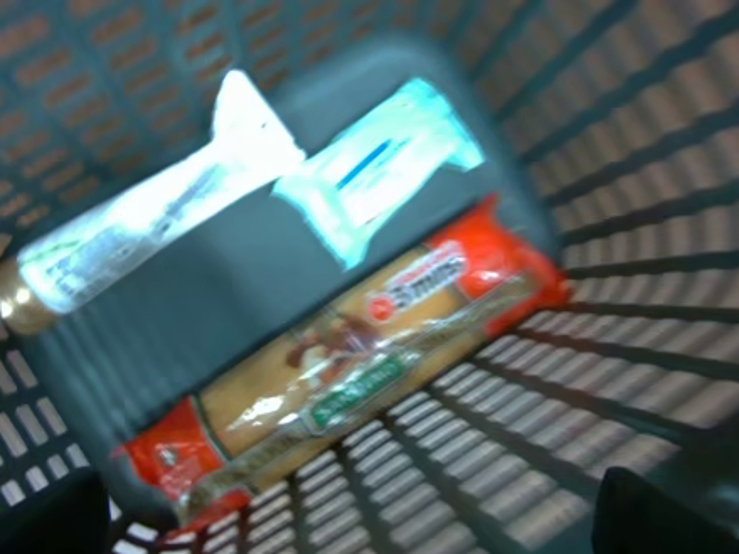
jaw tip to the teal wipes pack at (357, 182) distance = 29.1 cm
